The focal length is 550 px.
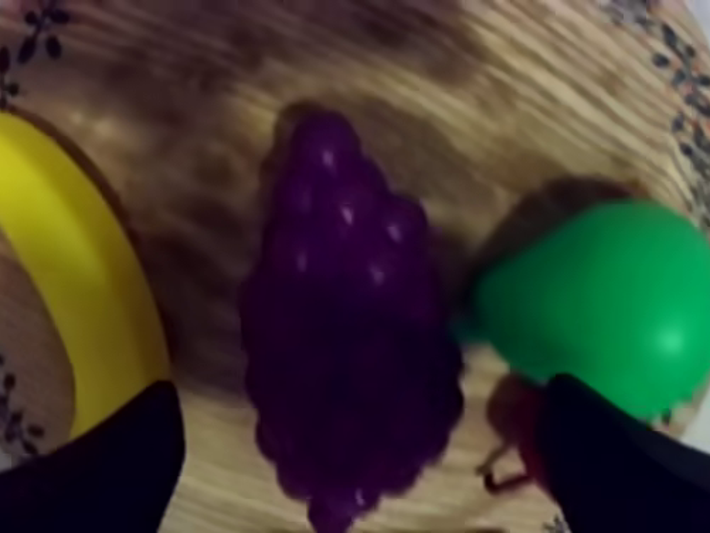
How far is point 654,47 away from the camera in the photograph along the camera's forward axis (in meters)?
0.164

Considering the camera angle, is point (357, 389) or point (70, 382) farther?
point (70, 382)

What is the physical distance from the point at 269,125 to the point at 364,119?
31 mm

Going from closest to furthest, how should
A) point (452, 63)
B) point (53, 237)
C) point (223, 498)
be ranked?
point (53, 237), point (452, 63), point (223, 498)

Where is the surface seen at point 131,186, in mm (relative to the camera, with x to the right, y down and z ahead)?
(-75, -27, 173)

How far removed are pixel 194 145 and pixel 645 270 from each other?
0.143 meters

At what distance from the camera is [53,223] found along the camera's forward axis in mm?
138

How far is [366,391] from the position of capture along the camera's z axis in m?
0.146

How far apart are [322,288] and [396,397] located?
0.037 m

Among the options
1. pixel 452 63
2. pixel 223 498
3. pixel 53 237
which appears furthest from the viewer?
pixel 223 498

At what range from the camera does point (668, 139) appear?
17.6 cm

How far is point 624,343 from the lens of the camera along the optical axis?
0.139 metres

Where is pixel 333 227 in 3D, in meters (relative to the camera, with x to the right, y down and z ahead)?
(-0.005, -0.010, 0.141)

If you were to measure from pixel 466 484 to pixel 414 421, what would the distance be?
0.291ft

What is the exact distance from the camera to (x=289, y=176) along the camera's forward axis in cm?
14.5

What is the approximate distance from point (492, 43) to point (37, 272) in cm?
16.0

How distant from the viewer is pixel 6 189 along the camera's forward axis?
134 mm

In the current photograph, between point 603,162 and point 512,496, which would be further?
point 512,496

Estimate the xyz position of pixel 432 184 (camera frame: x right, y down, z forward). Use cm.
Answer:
(2.6, -2.7, 18.2)

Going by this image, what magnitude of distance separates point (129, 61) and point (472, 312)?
143 mm

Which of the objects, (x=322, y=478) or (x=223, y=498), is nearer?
(x=322, y=478)

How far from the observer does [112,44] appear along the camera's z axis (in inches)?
6.11

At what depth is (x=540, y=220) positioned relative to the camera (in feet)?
0.616
